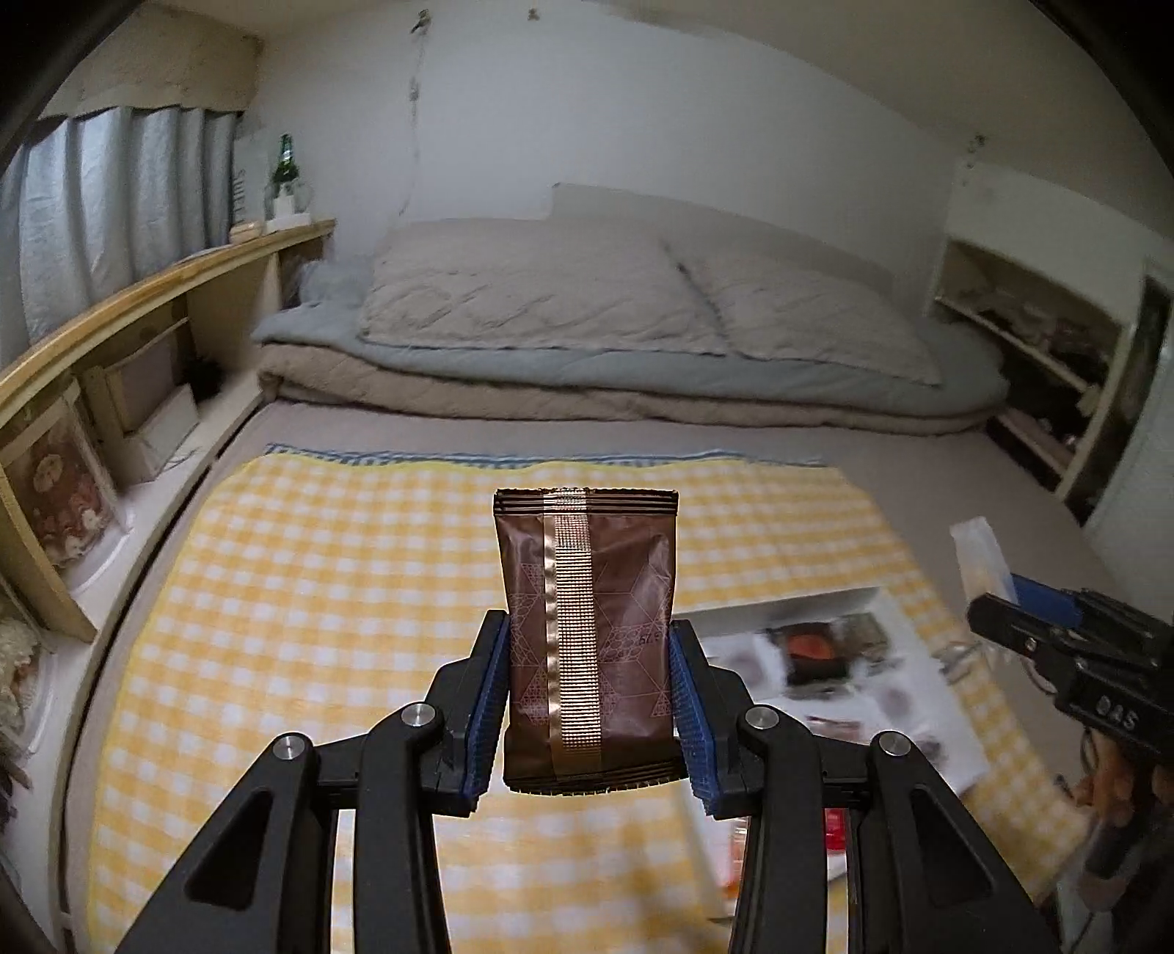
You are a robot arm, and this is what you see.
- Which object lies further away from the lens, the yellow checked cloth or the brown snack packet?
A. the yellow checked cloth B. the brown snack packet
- A. the yellow checked cloth
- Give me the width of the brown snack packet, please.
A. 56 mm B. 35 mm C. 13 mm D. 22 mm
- B. 35 mm
